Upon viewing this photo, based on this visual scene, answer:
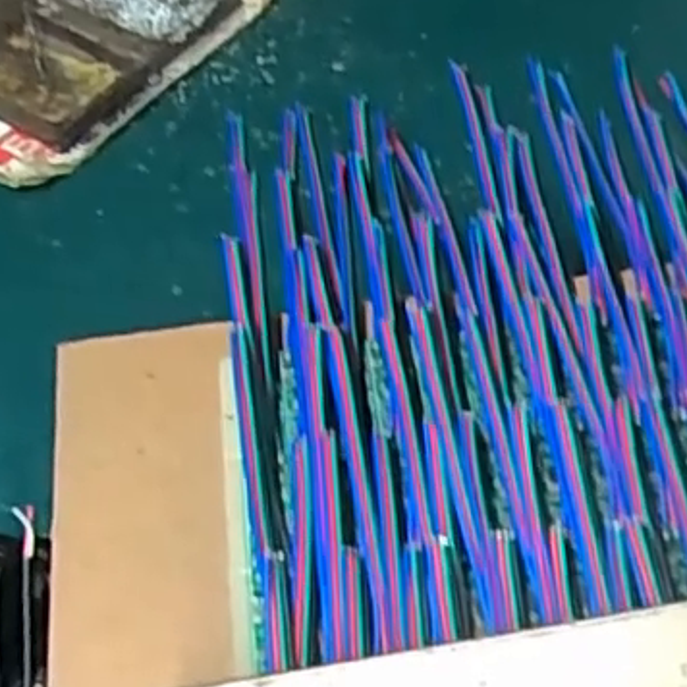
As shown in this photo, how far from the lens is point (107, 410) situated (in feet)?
0.975

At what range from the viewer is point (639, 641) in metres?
0.229

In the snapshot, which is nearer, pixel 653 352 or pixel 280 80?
pixel 653 352

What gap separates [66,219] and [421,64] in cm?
15.3

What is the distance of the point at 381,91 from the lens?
1.426 feet

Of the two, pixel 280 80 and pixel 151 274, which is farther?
pixel 280 80

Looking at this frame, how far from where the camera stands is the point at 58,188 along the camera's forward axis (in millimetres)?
402

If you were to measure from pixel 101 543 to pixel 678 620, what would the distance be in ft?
0.435

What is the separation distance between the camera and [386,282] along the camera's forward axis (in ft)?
0.998

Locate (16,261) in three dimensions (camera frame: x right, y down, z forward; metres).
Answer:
(-0.113, -0.028, 0.380)

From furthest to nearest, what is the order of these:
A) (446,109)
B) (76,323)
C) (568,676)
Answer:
(446,109), (76,323), (568,676)

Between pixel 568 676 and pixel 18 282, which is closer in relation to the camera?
pixel 568 676

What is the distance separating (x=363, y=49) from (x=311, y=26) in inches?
1.12

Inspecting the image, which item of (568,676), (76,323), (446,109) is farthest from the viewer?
(446,109)

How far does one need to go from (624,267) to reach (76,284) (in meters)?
0.177

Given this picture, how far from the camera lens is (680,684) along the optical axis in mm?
223

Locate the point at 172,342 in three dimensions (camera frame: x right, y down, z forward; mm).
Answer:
(-48, 0, 313)

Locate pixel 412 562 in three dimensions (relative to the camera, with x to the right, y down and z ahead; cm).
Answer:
(1.6, 5.0, 25.9)

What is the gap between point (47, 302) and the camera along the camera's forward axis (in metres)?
0.368

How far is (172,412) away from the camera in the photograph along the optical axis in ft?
0.969

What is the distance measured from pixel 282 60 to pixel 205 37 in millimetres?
33

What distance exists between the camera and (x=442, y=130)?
41.4 cm

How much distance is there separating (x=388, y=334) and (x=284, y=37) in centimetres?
20.6
